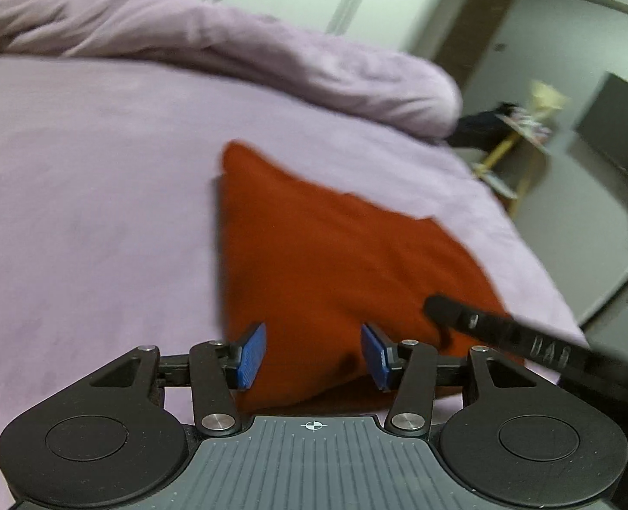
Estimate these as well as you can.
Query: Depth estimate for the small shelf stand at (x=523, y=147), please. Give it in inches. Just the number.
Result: 73
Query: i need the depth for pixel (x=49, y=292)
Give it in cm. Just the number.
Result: 17
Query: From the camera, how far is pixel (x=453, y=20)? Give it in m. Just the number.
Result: 2.75
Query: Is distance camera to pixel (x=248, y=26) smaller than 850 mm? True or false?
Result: true
